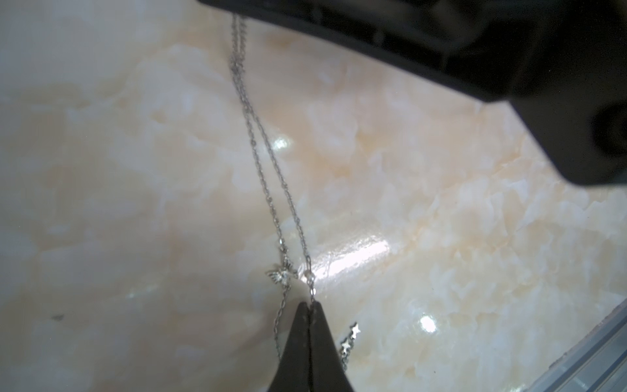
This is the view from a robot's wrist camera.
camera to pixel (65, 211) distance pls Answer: Around 2.9 in.
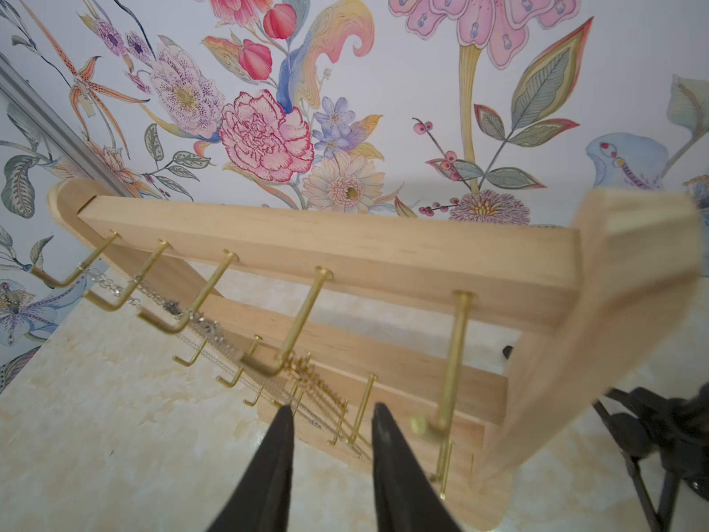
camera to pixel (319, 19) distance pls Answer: Around 10.6 in.
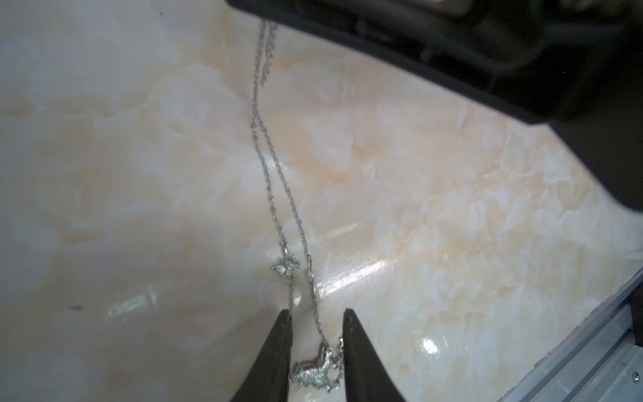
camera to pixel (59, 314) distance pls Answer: Around 3.1 in.
